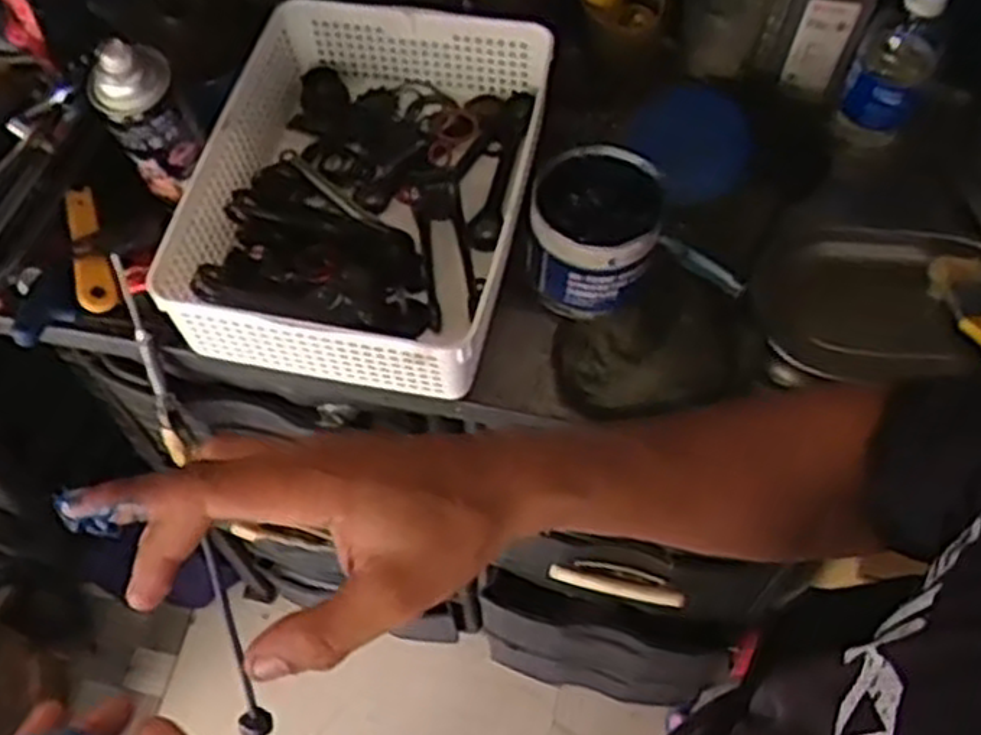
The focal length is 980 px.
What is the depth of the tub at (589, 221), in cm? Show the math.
Edge pixels: (596, 145), (596, 317)
True span ≈ 13.6 cm
Apparent span = 317 − 145 = 172 px
Depth = focal length × true span ÷ apparent span = 980 × 13.6 ÷ 172 = 77.5 cm
